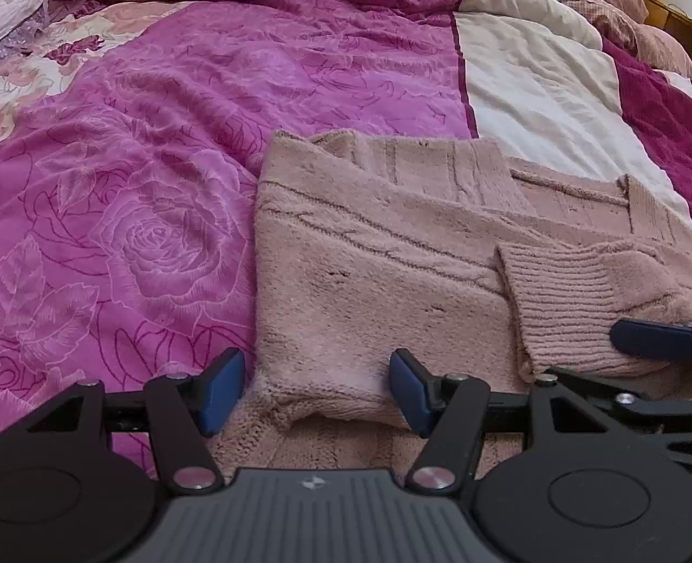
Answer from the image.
Taking depth into account, pixel [395, 169] and the pink knitted cardigan at pixel [370, 259] are 10 cm apart.
The depth of the pink knitted cardigan at pixel [370, 259] is 19 cm.
The depth of the bed at pixel [44, 225] is 20 cm.
Of pixel [39, 211] and pixel [322, 60], the one farther from the camera is pixel [322, 60].
From the look of it, pixel [441, 340] is 18 cm from the camera.
A string stretched from the bed at pixel [44, 225] to pixel [496, 273] would measure 27 cm.
Along the camera's viewing axis, pixel [395, 169] is 27 cm out.
The real-world distance between pixel [17, 1] and pixel [322, 60] is approximately 50 cm.
